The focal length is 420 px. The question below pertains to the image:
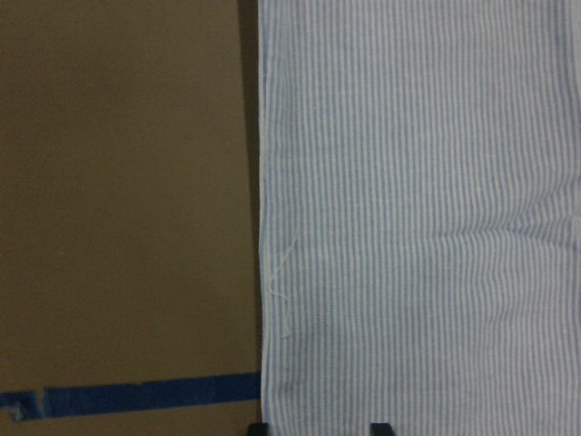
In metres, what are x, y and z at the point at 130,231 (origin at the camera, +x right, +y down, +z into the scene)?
(-0.057, 0.004, 0.149)

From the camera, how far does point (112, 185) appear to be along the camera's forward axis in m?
0.15

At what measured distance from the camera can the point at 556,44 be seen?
173 mm

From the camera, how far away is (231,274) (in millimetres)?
154

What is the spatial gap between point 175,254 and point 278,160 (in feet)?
0.17

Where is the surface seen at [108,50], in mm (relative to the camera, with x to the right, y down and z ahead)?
(-64, -60, 148)

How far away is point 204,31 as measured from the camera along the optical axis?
154 mm

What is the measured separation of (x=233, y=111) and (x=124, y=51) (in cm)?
4.3

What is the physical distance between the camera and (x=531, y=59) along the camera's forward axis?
0.17 metres

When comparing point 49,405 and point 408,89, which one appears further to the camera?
point 408,89

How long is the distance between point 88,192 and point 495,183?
154 mm

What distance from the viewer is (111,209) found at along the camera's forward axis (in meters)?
0.15

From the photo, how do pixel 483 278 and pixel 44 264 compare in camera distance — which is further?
pixel 483 278

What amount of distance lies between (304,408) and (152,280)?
0.07m

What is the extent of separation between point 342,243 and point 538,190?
8.3 centimetres

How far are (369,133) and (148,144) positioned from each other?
8.2 cm

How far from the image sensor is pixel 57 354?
14.4cm

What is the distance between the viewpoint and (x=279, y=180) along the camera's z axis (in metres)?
0.16

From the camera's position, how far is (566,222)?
0.17 metres

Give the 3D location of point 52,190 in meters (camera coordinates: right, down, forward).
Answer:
(-0.082, -0.010, 0.145)
